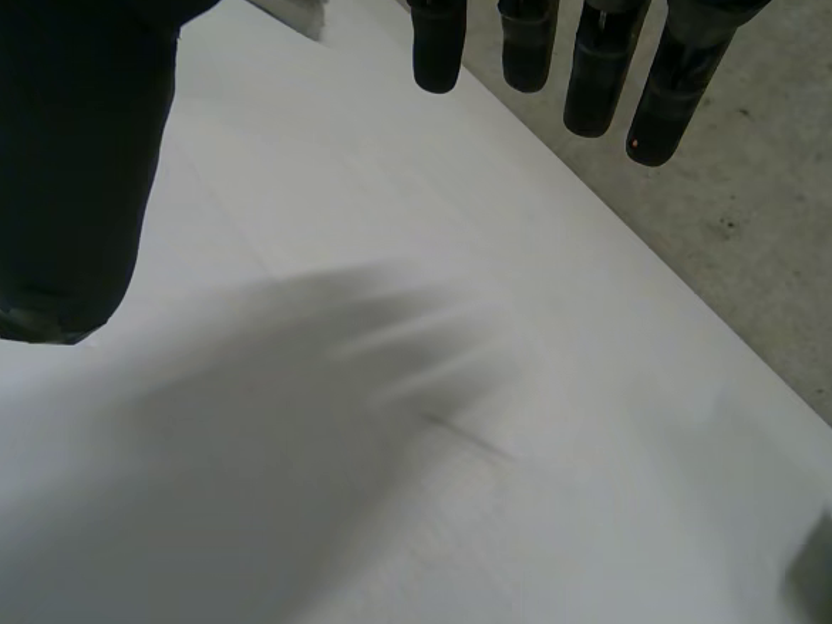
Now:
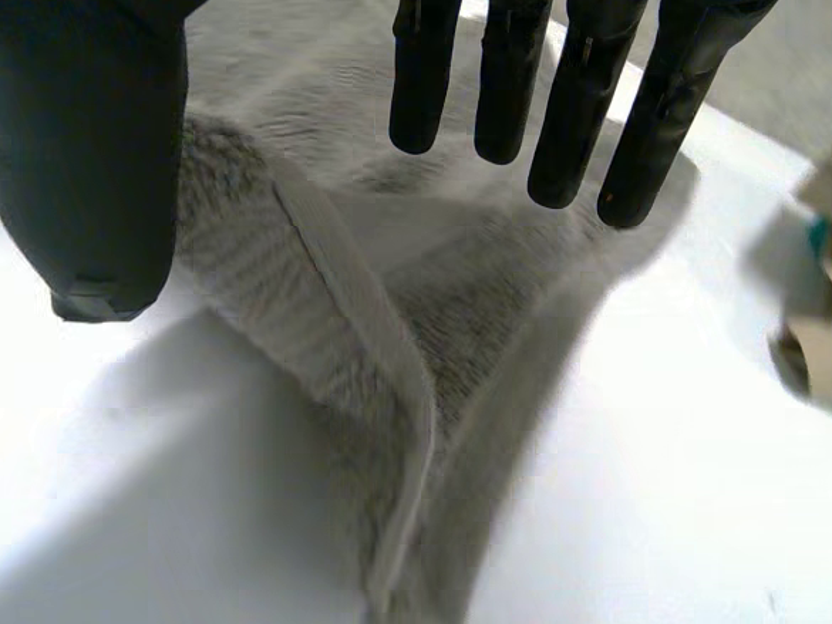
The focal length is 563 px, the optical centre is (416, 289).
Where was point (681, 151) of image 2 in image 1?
[734, 419]
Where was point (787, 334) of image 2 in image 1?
out of view
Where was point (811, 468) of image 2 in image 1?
out of view
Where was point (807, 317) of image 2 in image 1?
out of view
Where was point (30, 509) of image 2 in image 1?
out of view
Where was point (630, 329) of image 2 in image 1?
out of view
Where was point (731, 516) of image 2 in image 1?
out of view
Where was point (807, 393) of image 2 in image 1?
out of view
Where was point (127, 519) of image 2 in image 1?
out of view
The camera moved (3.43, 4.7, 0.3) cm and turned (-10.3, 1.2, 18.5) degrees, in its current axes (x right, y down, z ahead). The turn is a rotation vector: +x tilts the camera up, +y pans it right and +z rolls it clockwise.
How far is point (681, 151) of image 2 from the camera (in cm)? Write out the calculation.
Match in image 1: (734, 419)
Lens distortion: small
With the camera's turn undone = (734, 419) rotated by (10.3, -1.2, -18.5) degrees = (724, 214)
Shift in y = 214 − 151 = 63 px
Pixels from centre = 214 − 289 = -75 px
Depth = (focal length × move down − pixels from centre × move ahead) / shift = (563 × 4.7 − (-75) × 0.3) / 63 = (2646.1 − (-22.5)) / 63 = 2668.6 / 63 = 42.4 cm
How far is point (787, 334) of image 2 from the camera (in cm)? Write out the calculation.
Match in image 1: out of view, so can't triangulate
Estimated depth ≈ 24.8 cm
